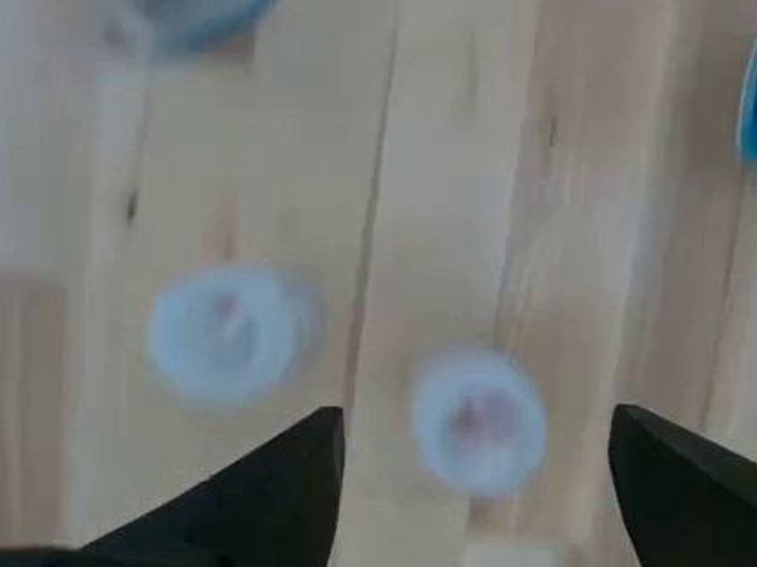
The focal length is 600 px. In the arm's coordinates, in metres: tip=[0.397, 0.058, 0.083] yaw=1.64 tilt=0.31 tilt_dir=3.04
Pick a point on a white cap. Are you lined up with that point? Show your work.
White cap: at (480, 418)
Spot straight below the gripper: (459, 409)
Gap right in the picture ≈ 0.005 m
Gap up in the picture ≈ -0.001 m
Picture right, in the arm's axes = (cos(yaw), sin(yaw)) = (cos(1.64), sin(1.64)) = (-0.069, 0.998)
Picture up, in the arm's axes = (-sin(yaw), cos(yaw)) = (-0.998, -0.069)
Move = gap right * picture right + gap up * picture up = 0.005 * (-0.069, 0.998) + (-0.001) * (-0.998, -0.069) = (0.001, 0.005) m
New position = tip + move = (0.397, 0.058) + (0.001, 0.005) = (0.398, 0.063) m
Length of the move = sqrt(0.001^2 + 0.005^2) = 0.005 m
Lined up (within 0.02 m)? 0.005 < 0.02, so yes
